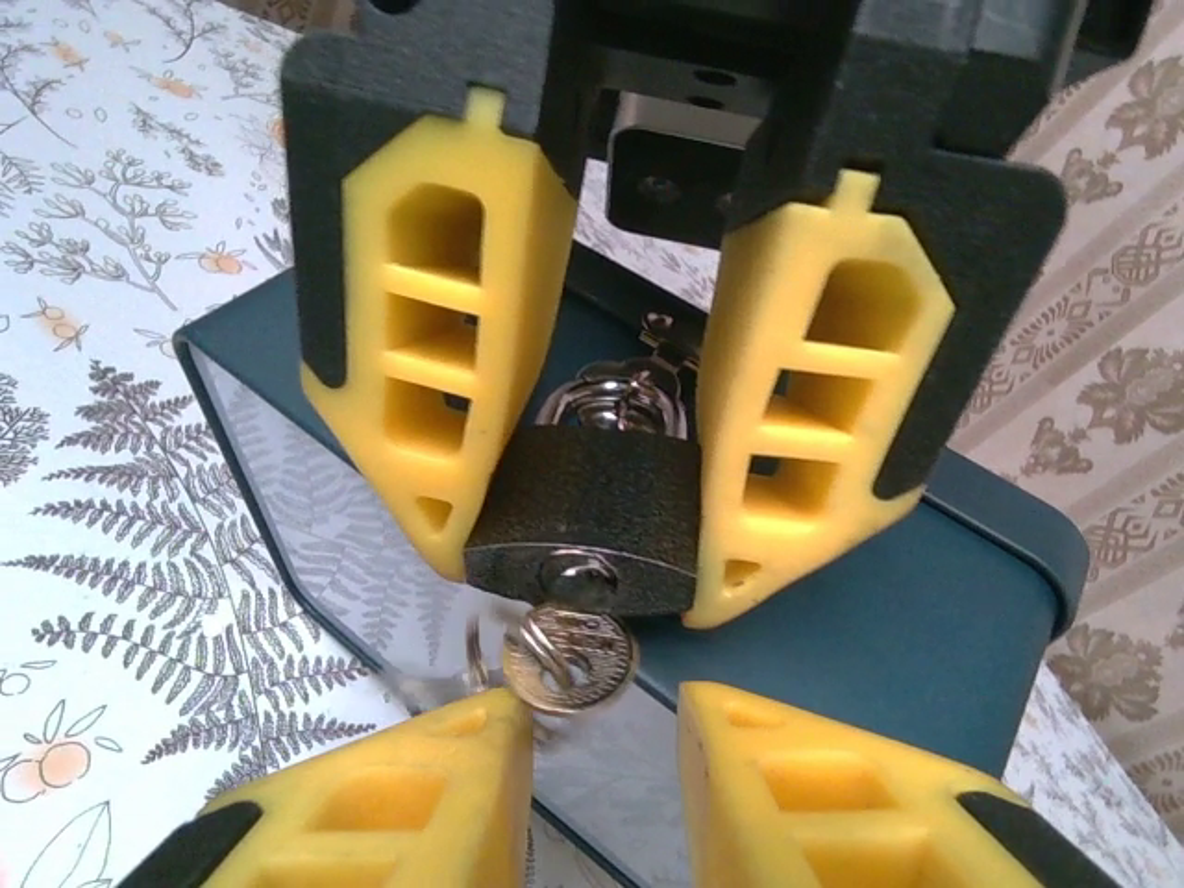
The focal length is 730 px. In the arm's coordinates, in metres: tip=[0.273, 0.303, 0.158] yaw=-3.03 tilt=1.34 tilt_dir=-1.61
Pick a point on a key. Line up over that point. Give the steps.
Key: pixel (570, 657)
Spot straight below the gripper: (606, 718)
Offset right in the image ≈ -0.009 m
Offset up in the image ≈ 0.003 m
Image right, in the arm's axes = (cos(yaw), sin(yaw)) = (cos(-3.03), sin(-3.03)) = (-0.994, -0.111)
Image up, in the arm's axes = (-sin(yaw), cos(yaw)) = (0.111, -0.994)
Move = offset right * image right + offset up * image up = -0.009 * (-0.994, -0.111) + 0.003 * (0.111, -0.994) = (0.009, -0.002) m
New position = tip + move = (0.273, 0.303) + (0.009, -0.002) = (0.282, 0.301) m
Length of the move = sqrt(0.009^2 + (-0.002)^2) = 0.009 m
Lined up before the move (within 0.02 m)? 0.009 < 0.02, so yes
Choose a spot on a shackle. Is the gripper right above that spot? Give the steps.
Shackle: pixel (620, 398)
Spot straight below the gripper: (606, 718)
Offset right in the image ≈ -0.006 m
Offset up in the image ≈ 0.046 m
Image right, in the arm's axes = (cos(yaw), sin(yaw)) = (cos(-3.03), sin(-3.03)) = (-0.994, -0.111)
Image up, in the arm's axes = (-sin(yaw), cos(yaw)) = (0.111, -0.994)
Move = offset right * image right + offset up * image up = -0.006 * (-0.994, -0.111) + 0.046 * (0.111, -0.994) = (0.011, -0.045) m
New position = tip + move = (0.273, 0.303) + (0.011, -0.045) = (0.284, 0.258) m
Length of the move = sqrt(0.011^2 + (-0.045)^2) = 0.046 m
Lined up (within 0.02 m)? 0.046 >= 0.02, so no
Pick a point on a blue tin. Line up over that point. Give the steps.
Blue tin: pixel (868, 648)
Spot straight below the gripper: (606, 718)
Offset right in the image ≈ 0.041 m
Offset up in the image ≈ 0.017 m
Image right, in the arm's axes = (cos(yaw), sin(yaw)) = (cos(-3.03), sin(-3.03)) = (-0.994, -0.111)
Image up, in the arm's axes = (-sin(yaw), cos(yaw)) = (0.111, -0.994)
Move = offset right * image right + offset up * image up = 0.041 * (-0.994, -0.111) + 0.017 * (0.111, -0.994) = (-0.039, -0.021) m
New position = tip + move = (0.273, 0.303) + (-0.039, -0.021) = (0.234, 0.282) m
Length of the move = sqrt((-0.039)^2 + (-0.021)^2) = 0.044 m
Lined up before the move (within 0.02 m)? 0.044 >= 0.02, so no
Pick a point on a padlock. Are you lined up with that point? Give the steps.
Padlock: pixel (589, 528)
Spot straight below the gripper: (606, 718)
Offset right in the image ≈ -0.011 m
Offset up in the image ≈ 0.016 m
Image right, in the arm's axes = (cos(yaw), sin(yaw)) = (cos(-3.03), sin(-3.03)) = (-0.994, -0.111)
Image up, in the arm's axes = (-sin(yaw), cos(yaw)) = (0.111, -0.994)
Move = offset right * image right + offset up * image up = -0.011 * (-0.994, -0.111) + 0.016 * (0.111, -0.994) = (0.013, -0.015) m
New position = tip + move = (0.273, 0.303) + (0.013, -0.015) = (0.286, 0.288) m
Length of the move = sqrt(0.013^2 + (-0.015)^2) = 0.01985 m
Lined up (within 0.02 m)? 0.01985 < 0.02, so yes
